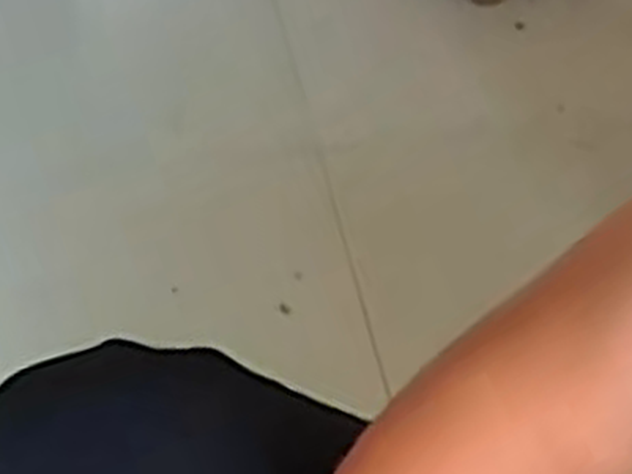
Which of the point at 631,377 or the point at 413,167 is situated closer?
the point at 631,377

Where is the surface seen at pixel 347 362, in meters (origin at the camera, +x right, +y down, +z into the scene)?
(0.037, 0.144, 1.386)

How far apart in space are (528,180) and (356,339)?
0.278 metres

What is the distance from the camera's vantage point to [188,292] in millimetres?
1300

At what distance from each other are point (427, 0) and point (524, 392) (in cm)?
112.3

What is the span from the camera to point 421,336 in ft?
4.689

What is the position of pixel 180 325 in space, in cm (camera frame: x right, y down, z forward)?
(-14.6, 9.5, 131.1)

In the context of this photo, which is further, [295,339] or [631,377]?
[295,339]

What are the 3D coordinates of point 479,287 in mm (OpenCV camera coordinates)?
(198, 61, 1445)

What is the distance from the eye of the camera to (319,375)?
54.08 inches

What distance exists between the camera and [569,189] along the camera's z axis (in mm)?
1451

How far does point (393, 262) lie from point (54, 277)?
0.392 m

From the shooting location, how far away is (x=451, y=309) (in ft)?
4.717

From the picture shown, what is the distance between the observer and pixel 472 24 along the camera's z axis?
1409 mm

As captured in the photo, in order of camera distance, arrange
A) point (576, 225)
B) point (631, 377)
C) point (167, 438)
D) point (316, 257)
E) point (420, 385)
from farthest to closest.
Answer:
1. point (576, 225)
2. point (316, 257)
3. point (167, 438)
4. point (420, 385)
5. point (631, 377)

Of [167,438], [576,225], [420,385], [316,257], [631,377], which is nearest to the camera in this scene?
[631,377]

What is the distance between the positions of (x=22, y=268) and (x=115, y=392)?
985mm

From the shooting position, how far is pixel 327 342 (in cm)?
137.1

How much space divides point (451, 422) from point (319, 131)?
3.084 feet

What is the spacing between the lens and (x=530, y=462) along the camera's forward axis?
1.197 ft

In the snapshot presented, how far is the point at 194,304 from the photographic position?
1303 mm

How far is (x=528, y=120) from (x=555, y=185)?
0.338 ft

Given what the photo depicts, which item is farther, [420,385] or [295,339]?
[295,339]
